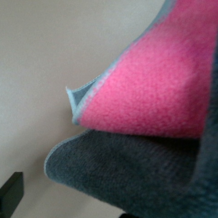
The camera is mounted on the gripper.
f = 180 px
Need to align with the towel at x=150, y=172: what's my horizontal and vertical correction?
The alignment correction needed for the towel at x=150, y=172 in the end effector's frame is 43 millimetres right and 39 millimetres up.
